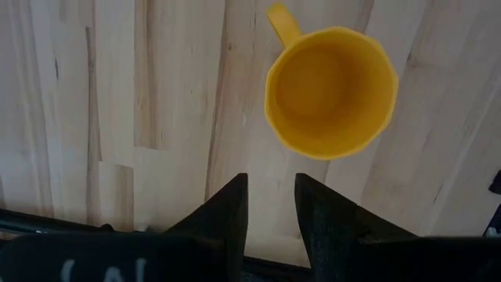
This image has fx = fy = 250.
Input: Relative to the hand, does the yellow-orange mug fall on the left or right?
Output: Looks like right.
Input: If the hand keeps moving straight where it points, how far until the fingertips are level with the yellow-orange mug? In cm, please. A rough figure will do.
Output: Looks like 16 cm.
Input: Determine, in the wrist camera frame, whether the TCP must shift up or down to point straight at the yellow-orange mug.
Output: Needs to go up.
